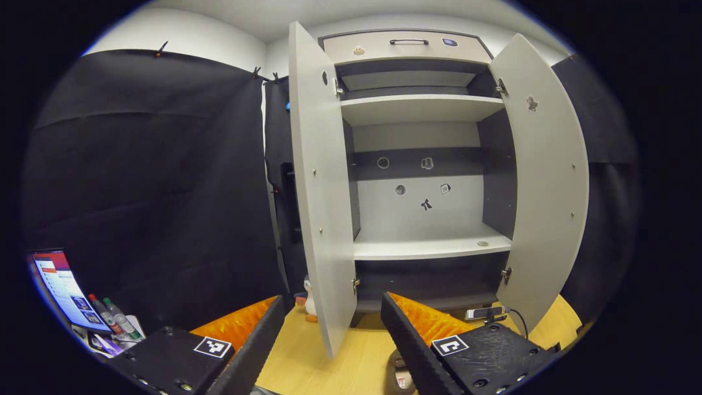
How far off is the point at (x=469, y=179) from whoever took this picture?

68.9 cm from the camera.

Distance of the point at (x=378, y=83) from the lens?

Its depth is about 64.7 cm.

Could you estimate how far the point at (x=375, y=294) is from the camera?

The depth is 57.9 cm.

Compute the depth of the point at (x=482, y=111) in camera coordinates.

Looks like 49.1 cm.

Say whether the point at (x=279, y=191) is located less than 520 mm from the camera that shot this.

no

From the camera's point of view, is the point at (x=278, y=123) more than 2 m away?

no

